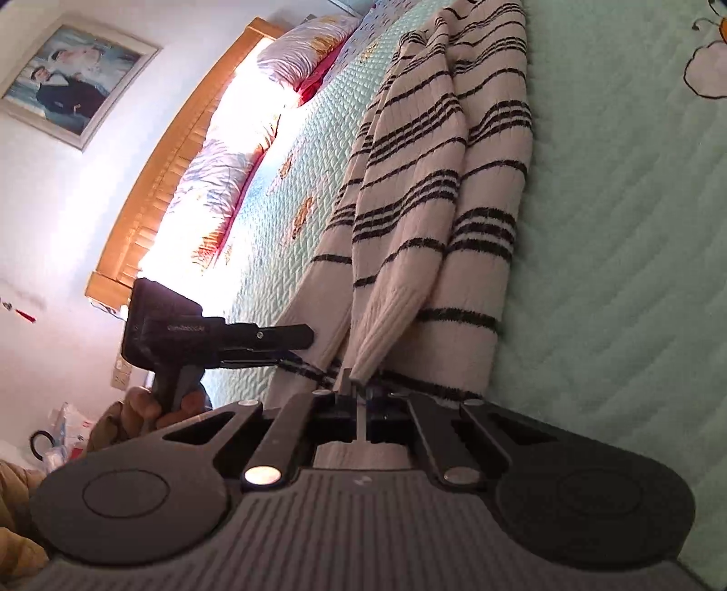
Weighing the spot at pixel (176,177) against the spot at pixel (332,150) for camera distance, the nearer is the spot at pixel (332,150).
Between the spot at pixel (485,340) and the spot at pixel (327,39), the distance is sixty-three inches.
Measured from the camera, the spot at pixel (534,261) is six inches away.
